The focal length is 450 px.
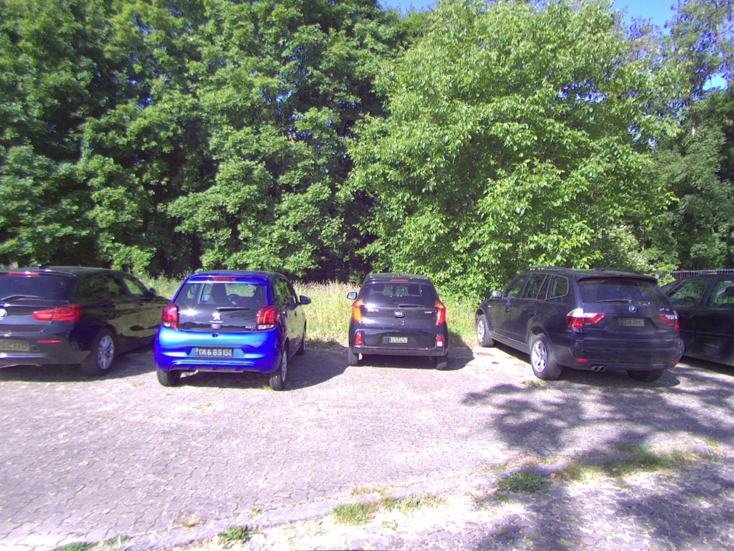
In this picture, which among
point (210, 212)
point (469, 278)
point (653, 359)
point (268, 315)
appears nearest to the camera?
point (268, 315)

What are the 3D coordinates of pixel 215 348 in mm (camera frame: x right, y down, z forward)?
(-1859, 861, 5478)

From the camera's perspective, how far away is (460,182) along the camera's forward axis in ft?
52.4

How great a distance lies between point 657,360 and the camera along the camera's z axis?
20.7ft

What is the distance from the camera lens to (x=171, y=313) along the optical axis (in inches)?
215

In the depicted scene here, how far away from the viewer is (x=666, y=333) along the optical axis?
626 cm

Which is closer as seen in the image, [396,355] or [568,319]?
[568,319]

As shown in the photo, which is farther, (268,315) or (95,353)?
(95,353)

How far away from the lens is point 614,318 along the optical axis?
21.0ft

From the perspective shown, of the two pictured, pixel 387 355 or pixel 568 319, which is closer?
pixel 568 319

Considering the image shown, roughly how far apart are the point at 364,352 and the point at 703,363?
607 cm

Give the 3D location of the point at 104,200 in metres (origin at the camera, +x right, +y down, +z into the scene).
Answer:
(-10.48, -2.88, 17.64)

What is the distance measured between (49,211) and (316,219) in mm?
10107

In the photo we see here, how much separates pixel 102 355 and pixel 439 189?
45.1 ft

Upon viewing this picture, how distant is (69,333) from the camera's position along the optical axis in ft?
18.1

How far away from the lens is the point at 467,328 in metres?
10.4

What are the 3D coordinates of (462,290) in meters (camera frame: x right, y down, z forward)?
(3.33, 0.52, 15.93)

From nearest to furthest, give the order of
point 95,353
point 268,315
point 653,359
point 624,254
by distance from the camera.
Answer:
1. point 268,315
2. point 95,353
3. point 653,359
4. point 624,254

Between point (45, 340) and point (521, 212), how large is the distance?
12.2 metres

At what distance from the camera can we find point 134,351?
7418 millimetres

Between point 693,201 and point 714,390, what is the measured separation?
74.1ft

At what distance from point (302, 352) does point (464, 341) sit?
3706mm

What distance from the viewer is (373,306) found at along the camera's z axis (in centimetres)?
700
